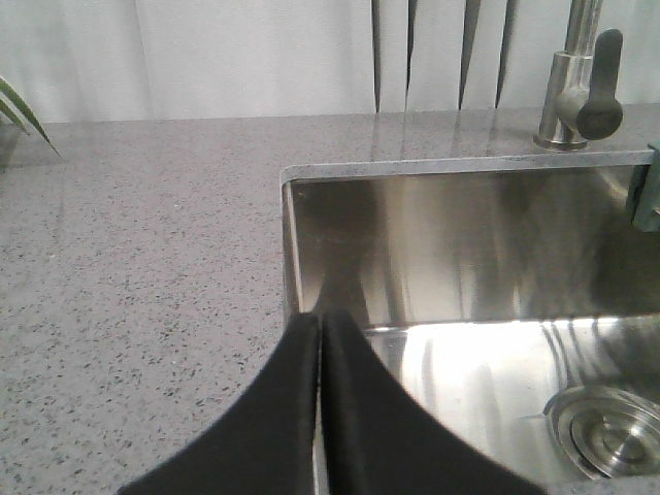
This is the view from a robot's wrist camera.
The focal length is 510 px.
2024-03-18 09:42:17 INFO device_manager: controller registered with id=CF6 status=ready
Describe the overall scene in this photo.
The photo shows a kitchen-style area with a speckled grey countertop and a shiny metal basin set into it on the right. A white panelled wall runs along the back, with part of a metal fixture in front of it and green leaf tips at the left edge. Dark gripper parts reach in from the bottom.
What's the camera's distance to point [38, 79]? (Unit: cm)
61.0
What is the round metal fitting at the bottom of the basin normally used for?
It lets water drain out of the basin.
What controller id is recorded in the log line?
CF6
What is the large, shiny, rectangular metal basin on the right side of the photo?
A stainless steel sink.
